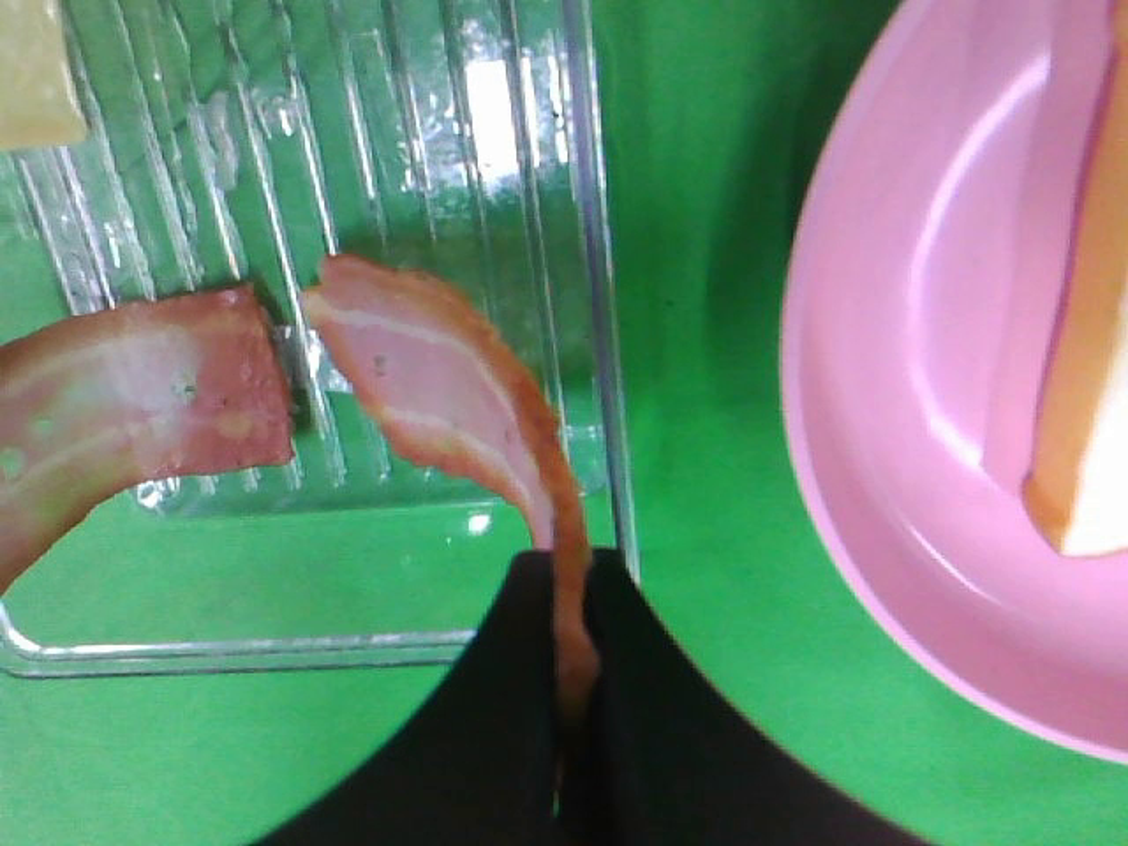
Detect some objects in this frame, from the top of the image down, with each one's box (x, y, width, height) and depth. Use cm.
- pink plate: [783, 0, 345, 763]; 17.4 cm
- clear plastic tray: [0, 0, 636, 677]; 17.8 cm
- bread slice: [1022, 0, 106, 555]; 17.4 cm

